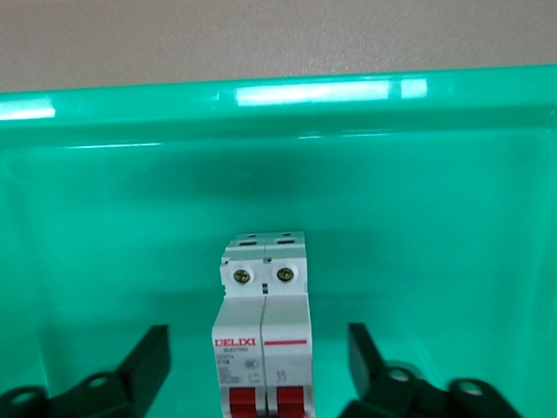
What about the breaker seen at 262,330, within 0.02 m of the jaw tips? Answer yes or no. No
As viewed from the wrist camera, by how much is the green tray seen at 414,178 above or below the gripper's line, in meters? Up 0.075 m
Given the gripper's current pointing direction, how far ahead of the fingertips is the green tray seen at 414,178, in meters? 0.011 m
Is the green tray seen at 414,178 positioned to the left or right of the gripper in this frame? Right
